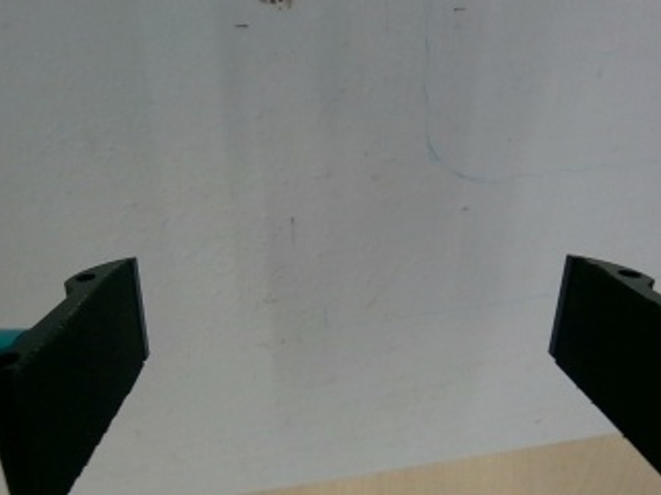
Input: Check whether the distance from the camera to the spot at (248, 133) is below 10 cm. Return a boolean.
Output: False
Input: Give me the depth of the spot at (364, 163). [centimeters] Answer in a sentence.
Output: Seen from the camera, the spot at (364, 163) lies at a depth of 20.5 cm.
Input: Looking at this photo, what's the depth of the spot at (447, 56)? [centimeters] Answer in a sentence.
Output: In camera coordinates, the spot at (447, 56) has a depth of 19.3 cm.
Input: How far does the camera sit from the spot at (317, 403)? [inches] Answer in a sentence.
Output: Measured from the camera, the spot at (317, 403) is 10.2 in away.
